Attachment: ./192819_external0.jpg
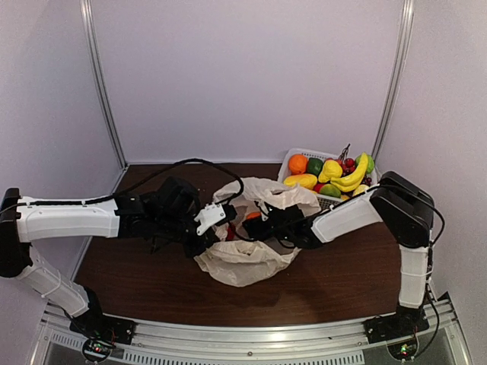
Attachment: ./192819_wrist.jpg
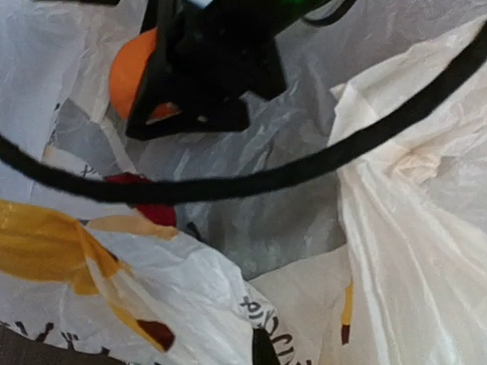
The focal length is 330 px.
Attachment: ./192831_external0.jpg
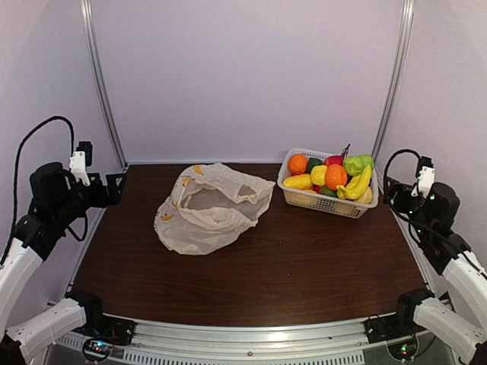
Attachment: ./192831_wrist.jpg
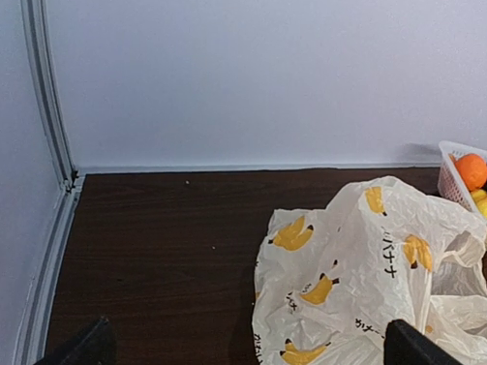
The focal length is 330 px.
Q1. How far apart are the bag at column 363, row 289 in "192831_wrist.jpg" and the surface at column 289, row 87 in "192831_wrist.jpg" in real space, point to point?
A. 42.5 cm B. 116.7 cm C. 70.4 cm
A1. A

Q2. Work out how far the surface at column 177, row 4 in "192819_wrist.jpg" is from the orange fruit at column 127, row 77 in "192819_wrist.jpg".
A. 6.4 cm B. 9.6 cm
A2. A

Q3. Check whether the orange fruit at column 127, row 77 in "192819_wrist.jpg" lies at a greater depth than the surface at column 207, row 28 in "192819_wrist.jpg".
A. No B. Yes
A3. B

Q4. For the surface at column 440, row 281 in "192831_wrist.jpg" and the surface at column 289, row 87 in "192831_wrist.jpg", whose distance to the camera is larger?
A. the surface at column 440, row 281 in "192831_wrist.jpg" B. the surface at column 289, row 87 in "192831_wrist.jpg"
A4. B

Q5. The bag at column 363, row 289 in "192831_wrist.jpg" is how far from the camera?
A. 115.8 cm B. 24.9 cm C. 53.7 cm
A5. B

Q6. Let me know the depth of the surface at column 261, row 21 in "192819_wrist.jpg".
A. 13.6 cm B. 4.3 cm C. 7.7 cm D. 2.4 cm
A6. A

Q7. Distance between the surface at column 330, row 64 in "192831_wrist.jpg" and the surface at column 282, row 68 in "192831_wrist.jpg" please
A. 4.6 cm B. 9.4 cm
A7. B

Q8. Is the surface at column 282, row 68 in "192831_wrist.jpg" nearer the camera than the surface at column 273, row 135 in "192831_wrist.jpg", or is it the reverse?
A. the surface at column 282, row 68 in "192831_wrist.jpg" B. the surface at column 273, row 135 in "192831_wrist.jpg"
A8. A

